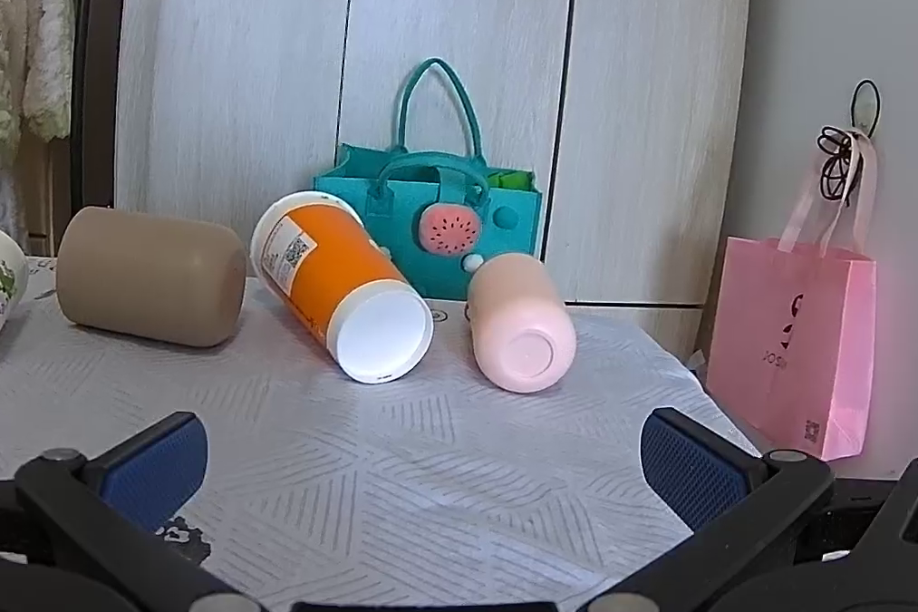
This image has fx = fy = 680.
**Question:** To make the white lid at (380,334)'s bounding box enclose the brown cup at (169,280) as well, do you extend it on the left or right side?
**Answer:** Left

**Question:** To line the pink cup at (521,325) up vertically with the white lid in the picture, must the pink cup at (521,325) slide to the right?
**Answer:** No

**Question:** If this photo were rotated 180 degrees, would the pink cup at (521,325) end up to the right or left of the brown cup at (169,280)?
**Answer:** Left

